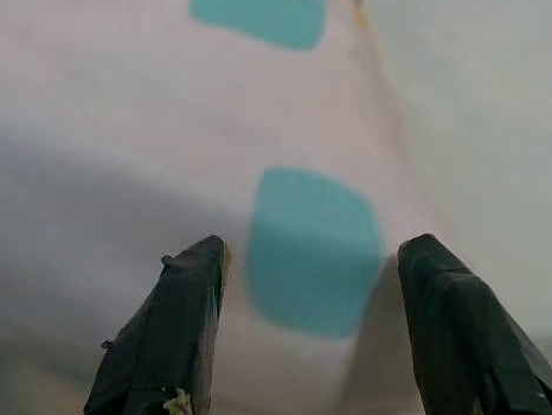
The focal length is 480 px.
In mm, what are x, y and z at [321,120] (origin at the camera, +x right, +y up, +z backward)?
(13, 24, -133)

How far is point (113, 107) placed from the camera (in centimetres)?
12.1

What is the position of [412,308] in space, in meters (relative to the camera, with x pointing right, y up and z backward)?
(0.026, -0.019, -0.092)

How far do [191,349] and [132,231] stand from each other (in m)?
0.048

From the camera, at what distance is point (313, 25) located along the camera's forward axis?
0.494 ft

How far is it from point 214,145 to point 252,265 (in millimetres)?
33

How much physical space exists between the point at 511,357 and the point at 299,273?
0.050 meters

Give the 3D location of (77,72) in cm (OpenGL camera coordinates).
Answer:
(-5.3, 3.6, -12.4)

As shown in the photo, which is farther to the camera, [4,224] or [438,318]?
[4,224]

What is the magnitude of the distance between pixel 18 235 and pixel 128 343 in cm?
5.7

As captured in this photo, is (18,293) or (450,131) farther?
(450,131)

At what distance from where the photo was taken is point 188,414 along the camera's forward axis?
68mm

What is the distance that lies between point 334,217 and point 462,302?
0.141 feet

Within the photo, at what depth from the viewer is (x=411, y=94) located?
378mm

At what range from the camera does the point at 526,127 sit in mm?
342

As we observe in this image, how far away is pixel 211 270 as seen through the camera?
0.288 ft

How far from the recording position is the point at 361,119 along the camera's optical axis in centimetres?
13.9

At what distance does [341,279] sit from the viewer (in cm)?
11.0

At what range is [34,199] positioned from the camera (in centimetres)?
11.2

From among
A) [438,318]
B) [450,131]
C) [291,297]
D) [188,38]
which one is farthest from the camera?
[450,131]

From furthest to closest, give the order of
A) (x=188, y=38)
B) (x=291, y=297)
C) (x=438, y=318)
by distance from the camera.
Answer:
(x=188, y=38), (x=291, y=297), (x=438, y=318)

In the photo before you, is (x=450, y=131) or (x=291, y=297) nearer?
(x=291, y=297)

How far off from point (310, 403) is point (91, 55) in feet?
0.348
